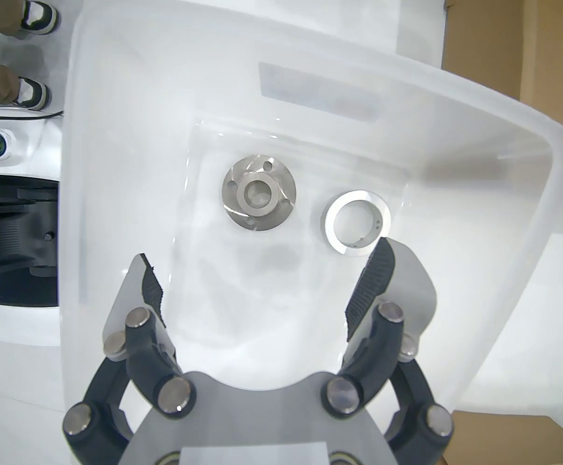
Pixel x=228, y=301 and pixel x=252, y=38: which one is nearer to the camera? Pixel x=252, y=38.
What depth does the camera see pixel x=471, y=34 at? 13 cm.
Checking: how far is pixel x=266, y=373 from my camera right now? 22 cm.
Which is closer to the camera if you compare pixel x=256, y=173 and pixel x=117, y=335? Pixel x=117, y=335.
How far off is pixel x=244, y=380 from whoever took this picture? 22 cm.
Determine the distance from pixel x=266, y=373 to pixel x=117, y=335. 18 cm.
